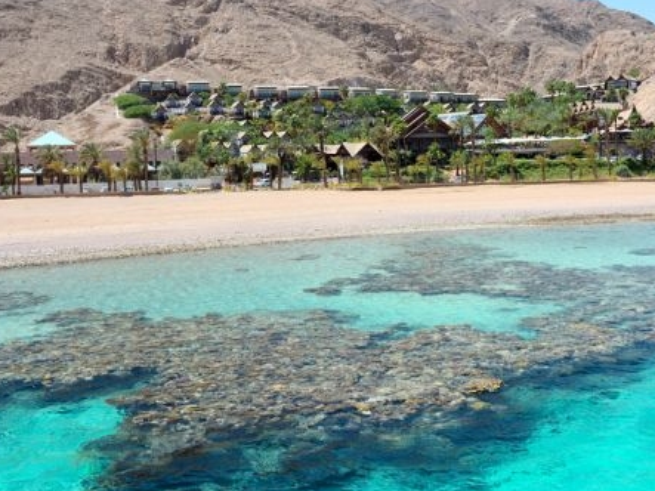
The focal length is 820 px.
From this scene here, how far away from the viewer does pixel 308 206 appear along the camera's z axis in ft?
159

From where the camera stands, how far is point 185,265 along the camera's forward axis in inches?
1091

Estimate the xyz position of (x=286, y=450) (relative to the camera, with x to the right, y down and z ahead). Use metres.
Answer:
(-0.52, 2.61, 10.60)

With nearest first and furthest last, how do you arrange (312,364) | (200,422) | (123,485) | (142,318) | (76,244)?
1. (123,485)
2. (200,422)
3. (312,364)
4. (142,318)
5. (76,244)

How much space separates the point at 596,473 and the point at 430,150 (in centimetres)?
6958

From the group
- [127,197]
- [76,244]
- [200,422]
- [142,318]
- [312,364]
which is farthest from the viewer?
[127,197]

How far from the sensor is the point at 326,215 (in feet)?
139

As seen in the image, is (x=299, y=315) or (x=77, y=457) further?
(x=299, y=315)

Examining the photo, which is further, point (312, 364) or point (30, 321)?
point (30, 321)

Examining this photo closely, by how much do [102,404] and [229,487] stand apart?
151 inches

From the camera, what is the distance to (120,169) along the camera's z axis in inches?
3077

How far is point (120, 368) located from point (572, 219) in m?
28.5

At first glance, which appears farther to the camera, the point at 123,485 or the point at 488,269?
the point at 488,269

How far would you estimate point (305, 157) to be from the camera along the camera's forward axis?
78.0 meters

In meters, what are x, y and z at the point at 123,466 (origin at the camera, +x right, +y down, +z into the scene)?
(-2.52, 2.73, 10.37)

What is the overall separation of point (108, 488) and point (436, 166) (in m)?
71.0

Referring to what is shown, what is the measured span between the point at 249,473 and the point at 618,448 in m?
4.78

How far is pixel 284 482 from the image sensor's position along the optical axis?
31.9 ft

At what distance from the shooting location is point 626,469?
1008 cm

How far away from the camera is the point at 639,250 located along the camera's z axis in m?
28.4

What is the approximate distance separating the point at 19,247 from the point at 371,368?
21.5 m

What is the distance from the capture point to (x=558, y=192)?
2130 inches

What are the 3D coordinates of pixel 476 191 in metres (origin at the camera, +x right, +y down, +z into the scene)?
(10.67, -3.86, 58.14)
